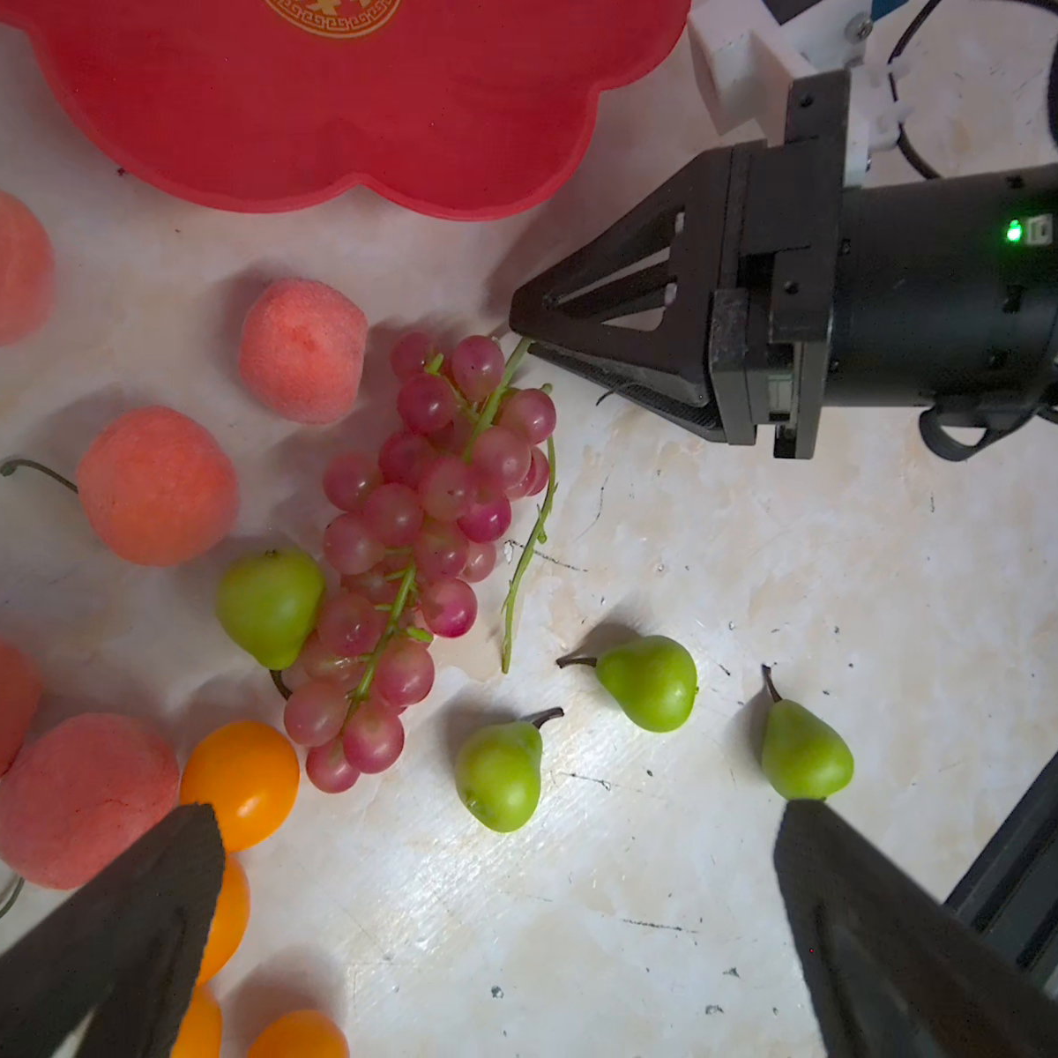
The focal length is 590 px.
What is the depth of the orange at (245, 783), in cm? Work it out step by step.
True span ≈ 3.2 cm
Edges: (203, 739), (282, 821)
Span in pixels = √((282 - 203)² + (821 - 739)²) = 114 px
Distance = focal length · true span / span in pixels = 590 · 3.2 / 114 = 16.6 cm
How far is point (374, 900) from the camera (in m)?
0.200
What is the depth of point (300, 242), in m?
0.214
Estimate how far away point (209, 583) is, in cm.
19.6
